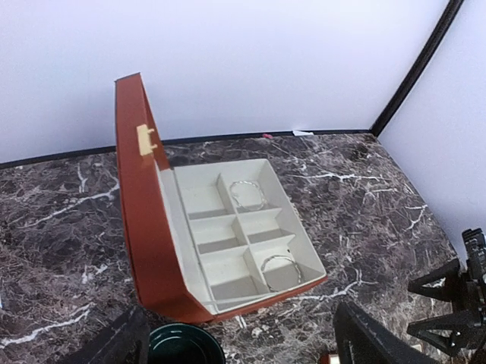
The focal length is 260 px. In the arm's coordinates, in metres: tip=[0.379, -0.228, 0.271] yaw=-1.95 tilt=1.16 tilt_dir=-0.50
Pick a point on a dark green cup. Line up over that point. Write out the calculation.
Dark green cup: at (176, 343)
Going straight down, the gripper lands at: (189, 354)
Error right in the image ≈ -0.017 m
Error up in the image ≈ 0.011 m
Image right, in the arm's axes = (cos(yaw), sin(yaw)) = (cos(-1.95), sin(-1.95)) = (-0.370, -0.929)
Image up, in the arm's axes = (-sin(yaw), cos(yaw)) = (0.929, -0.370)
Move = error right × image right + error up × image up = -0.017 × (-0.370, -0.929) + 0.011 × (0.929, -0.370) = (0.017, 0.012) m
Target = tip + move = (0.379, -0.228) + (0.017, 0.012) = (0.396, -0.216) m
Distance to move = √(0.017² + 0.012²) = 0.021 m
Lined up before moving (within 0.02 m)? 0.021 ≥ 0.02, so no
